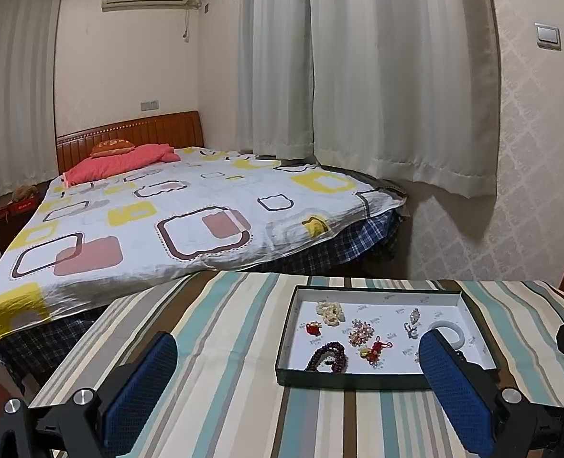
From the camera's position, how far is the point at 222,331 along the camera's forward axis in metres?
0.473

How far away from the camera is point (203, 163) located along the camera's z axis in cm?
182.7

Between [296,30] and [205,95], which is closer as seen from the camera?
[296,30]

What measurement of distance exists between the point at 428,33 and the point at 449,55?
15.5cm

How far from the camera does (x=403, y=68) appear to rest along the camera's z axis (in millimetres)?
895

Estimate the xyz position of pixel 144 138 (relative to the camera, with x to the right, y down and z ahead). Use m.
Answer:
(-1.228, -0.818, 2.347)

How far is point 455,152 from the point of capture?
2.709ft

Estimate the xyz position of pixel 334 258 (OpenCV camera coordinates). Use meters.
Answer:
(0.183, 0.103, 1.010)

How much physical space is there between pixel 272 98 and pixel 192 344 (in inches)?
54.46

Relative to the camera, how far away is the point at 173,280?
2.153 ft

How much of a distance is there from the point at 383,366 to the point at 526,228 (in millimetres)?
793

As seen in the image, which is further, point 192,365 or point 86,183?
point 86,183

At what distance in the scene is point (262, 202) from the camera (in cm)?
99.6

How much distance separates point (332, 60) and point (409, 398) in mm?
1241

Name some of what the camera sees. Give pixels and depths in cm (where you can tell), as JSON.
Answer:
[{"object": "bed", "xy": [184, 230], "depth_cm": 80.7}, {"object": "shallow dark-rimmed tray", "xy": [349, 382], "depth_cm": 34.1}, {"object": "dark bead bracelet", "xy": [329, 358]}]

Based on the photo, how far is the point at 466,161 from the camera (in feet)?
2.604

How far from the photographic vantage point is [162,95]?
94.58 inches

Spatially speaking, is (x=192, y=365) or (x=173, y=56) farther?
(x=173, y=56)
